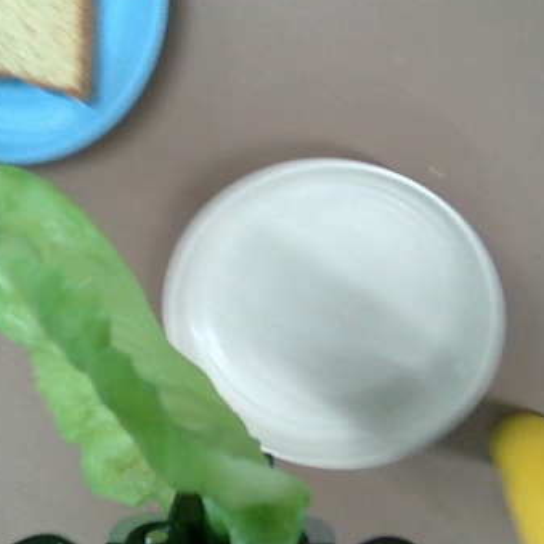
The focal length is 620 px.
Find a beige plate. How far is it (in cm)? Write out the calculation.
Position in the image: (336, 310)
Edges: (233, 182), (448, 431)
Size in pixels = √((448 − 233)² + (431 − 182)²) = 329 px
Actual size ≈ 19.9 cm
Distance = focal length × actual size / size in pixels = 620 × 19.9 / 329 = 37.5 cm
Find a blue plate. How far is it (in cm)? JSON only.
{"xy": [132, 21], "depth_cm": 33.4}
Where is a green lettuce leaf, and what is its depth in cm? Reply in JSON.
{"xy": [77, 344], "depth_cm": 13.3}
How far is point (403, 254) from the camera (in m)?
0.370
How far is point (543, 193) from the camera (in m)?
0.355
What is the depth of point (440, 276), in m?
0.368
